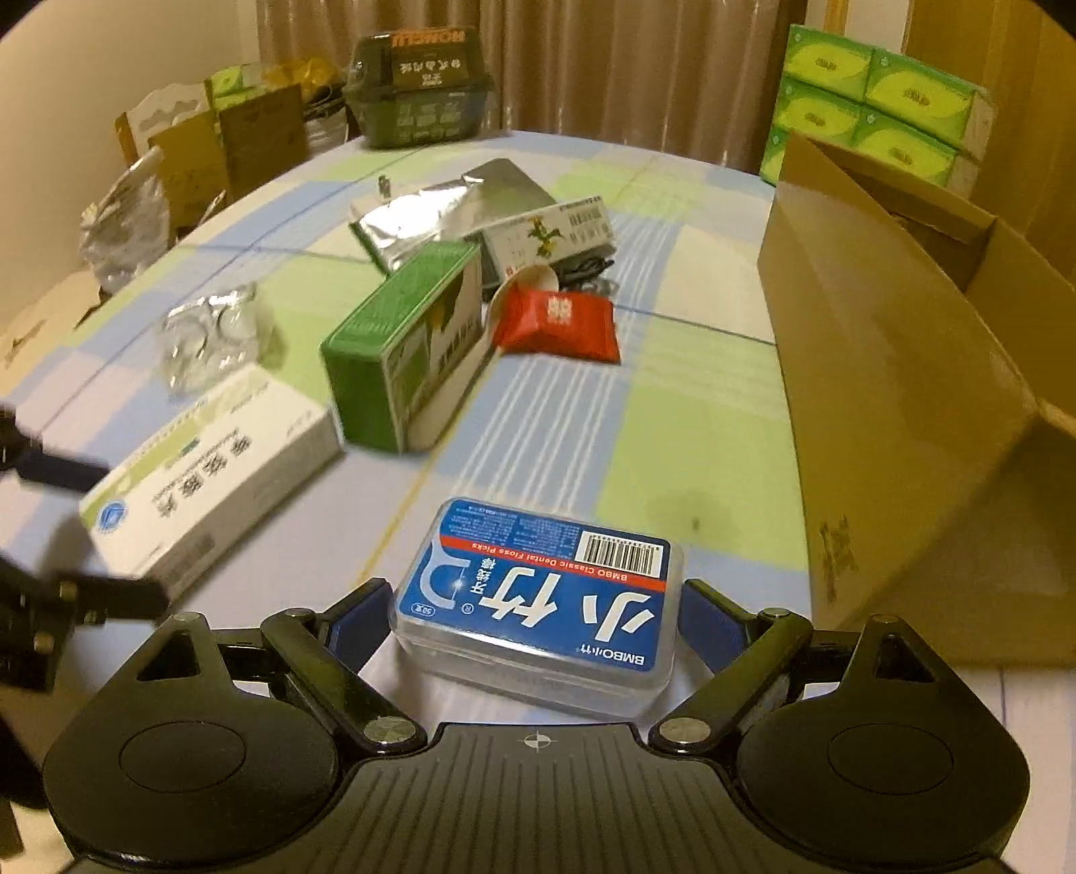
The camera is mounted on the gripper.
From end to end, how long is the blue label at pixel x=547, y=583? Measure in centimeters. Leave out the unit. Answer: 6.5
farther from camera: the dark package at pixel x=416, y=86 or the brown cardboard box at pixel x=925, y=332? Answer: dark package
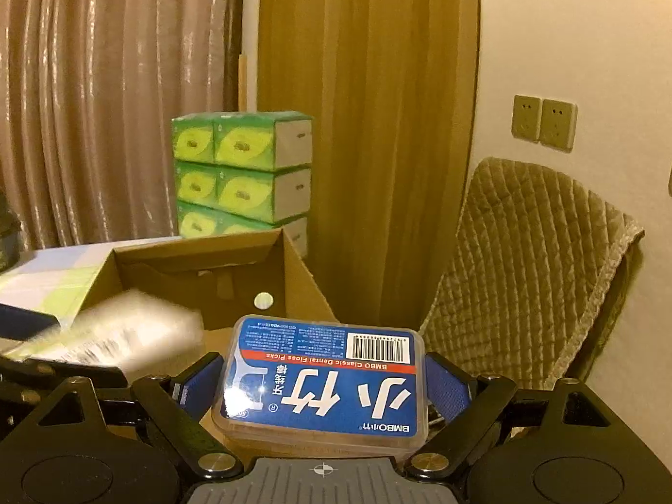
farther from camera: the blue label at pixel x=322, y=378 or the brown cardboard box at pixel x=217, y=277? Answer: brown cardboard box
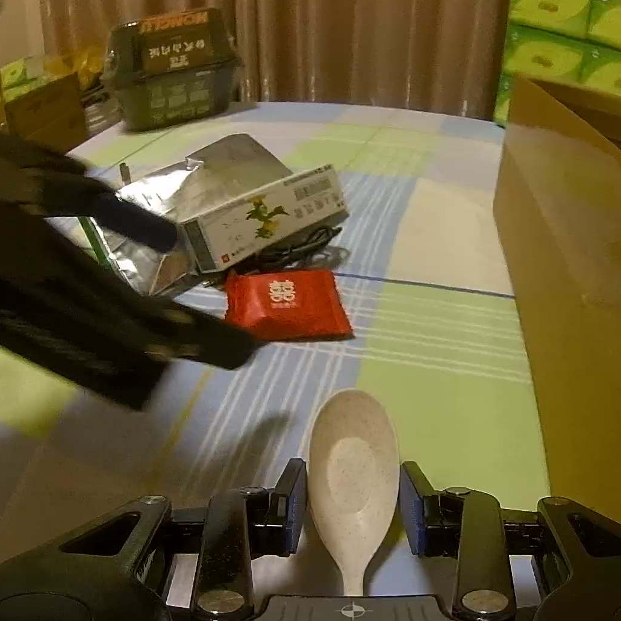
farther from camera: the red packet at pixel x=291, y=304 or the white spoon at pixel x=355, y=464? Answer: red packet
